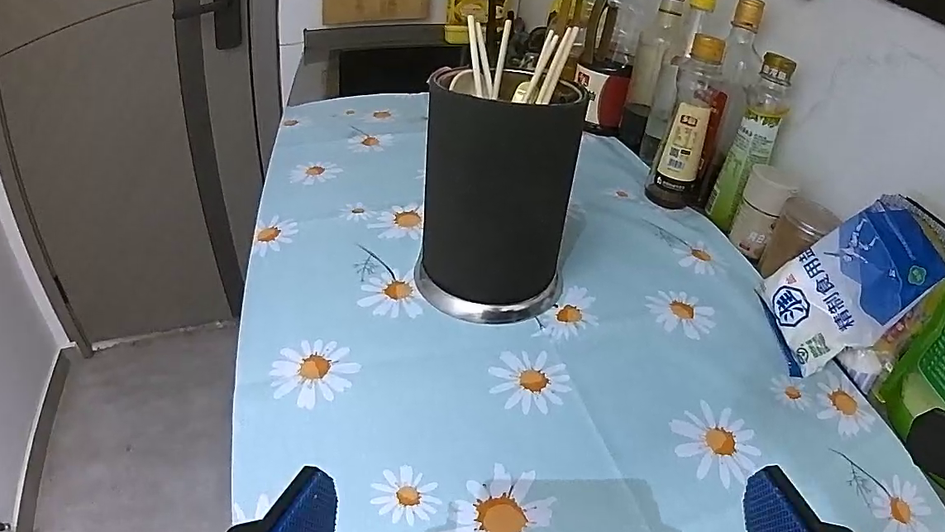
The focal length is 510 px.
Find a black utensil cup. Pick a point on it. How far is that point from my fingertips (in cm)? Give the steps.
Where the fingertips would meet: at (544, 464), depth ≈ 13.1 cm
Black utensil cup: at (502, 160), depth ≈ 30.1 cm
Forward = object depth - fingertip depth = 30.1 - 13.1 = 17.0 cm
Right of the fingertips ≈ -2.6 cm
Down from the fingertips ≈ -14.0 cm
Straight-line distance = √(forward² + right² + down²) = √(17.0² + (-2.6)² + (-14.0)²) = 22.2 cm
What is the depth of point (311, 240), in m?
0.425
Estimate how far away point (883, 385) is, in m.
0.376
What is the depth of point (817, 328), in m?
0.391
